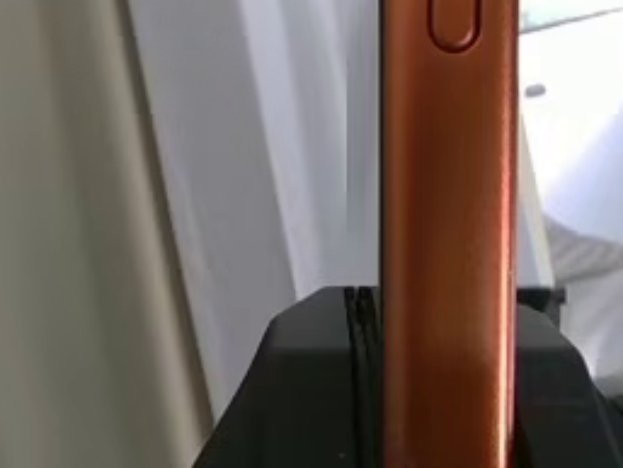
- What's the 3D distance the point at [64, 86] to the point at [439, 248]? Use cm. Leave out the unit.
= 10.7
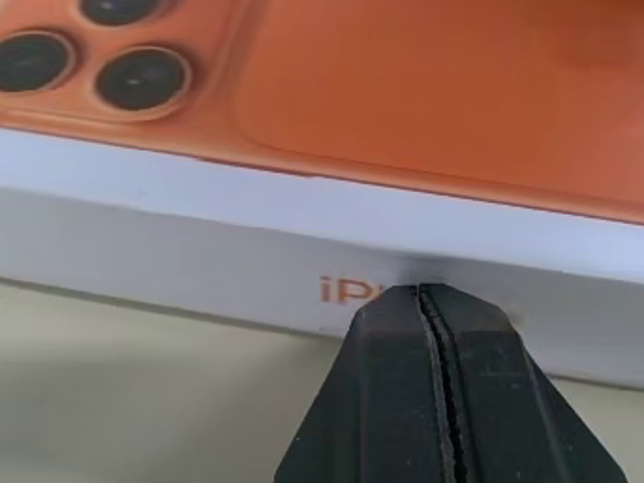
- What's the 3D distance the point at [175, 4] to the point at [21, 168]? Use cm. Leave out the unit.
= 3.8
